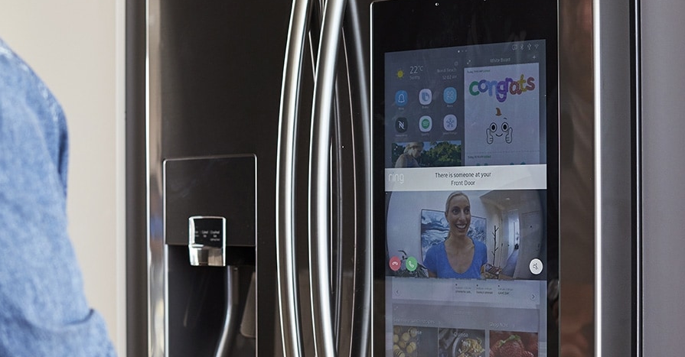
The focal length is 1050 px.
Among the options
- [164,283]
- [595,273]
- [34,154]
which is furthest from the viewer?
[164,283]

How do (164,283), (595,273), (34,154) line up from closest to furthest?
(34,154) → (595,273) → (164,283)

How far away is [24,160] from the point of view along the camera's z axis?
0.78 meters

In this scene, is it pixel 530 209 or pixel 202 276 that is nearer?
pixel 530 209

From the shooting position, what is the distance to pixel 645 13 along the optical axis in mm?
1482

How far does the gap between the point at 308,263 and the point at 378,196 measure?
0.17m

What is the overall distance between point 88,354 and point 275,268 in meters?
0.92

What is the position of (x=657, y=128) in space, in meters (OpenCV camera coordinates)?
(0.44, -0.07, 1.48)

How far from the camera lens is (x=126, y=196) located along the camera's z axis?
207 centimetres

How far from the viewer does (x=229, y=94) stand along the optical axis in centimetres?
178

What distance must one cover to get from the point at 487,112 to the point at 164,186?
68 centimetres

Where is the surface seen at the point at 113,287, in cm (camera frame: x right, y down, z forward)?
(-45, 22, 206)

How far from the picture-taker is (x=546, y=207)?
4.68 ft

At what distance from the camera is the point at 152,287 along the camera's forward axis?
6.27ft

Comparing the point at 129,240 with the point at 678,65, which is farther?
the point at 129,240

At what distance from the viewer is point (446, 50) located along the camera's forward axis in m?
1.53

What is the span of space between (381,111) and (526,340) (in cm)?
40

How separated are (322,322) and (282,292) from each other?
96mm

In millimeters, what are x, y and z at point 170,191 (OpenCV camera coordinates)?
(-312, 24, 1890)

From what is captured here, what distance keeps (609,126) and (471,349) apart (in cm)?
37

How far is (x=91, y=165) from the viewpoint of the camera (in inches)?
82.8

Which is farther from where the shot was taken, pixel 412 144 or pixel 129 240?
pixel 129 240

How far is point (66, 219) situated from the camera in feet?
2.70
